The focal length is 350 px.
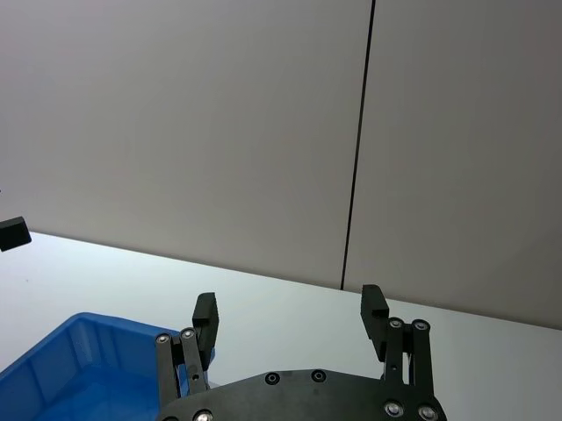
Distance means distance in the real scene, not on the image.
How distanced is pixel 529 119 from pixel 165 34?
0.504m

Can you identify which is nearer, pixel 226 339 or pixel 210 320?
pixel 210 320

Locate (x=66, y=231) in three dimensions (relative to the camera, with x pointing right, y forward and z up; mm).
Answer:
(-447, 720, -44)

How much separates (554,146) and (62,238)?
2.751 feet

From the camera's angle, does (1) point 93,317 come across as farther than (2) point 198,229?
No

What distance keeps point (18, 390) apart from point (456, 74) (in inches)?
22.85

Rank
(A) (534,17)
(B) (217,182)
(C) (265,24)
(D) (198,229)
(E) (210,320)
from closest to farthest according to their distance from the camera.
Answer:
(E) (210,320), (A) (534,17), (C) (265,24), (B) (217,182), (D) (198,229)

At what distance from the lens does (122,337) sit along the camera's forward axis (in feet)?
1.255

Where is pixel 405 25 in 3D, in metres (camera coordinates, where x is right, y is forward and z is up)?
(0.153, 0.417, 0.226)

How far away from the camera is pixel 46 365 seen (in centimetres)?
35.3

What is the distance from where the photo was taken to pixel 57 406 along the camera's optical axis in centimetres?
35.9

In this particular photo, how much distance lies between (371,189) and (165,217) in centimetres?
37.1

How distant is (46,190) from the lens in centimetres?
69.4

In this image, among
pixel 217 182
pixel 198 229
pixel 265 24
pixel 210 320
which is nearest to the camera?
pixel 210 320

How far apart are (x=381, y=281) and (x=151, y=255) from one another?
422 millimetres

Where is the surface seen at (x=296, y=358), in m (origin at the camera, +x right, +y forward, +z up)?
(0.021, 0.435, -0.186)

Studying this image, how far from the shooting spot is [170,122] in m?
0.563

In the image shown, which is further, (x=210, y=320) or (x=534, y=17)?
(x=534, y=17)

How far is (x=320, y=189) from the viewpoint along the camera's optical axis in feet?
1.730

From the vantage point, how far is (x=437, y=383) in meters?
0.401

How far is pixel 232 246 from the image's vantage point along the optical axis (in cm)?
61.6

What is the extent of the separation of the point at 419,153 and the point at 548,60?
165 mm

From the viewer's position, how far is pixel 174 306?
20.57 inches
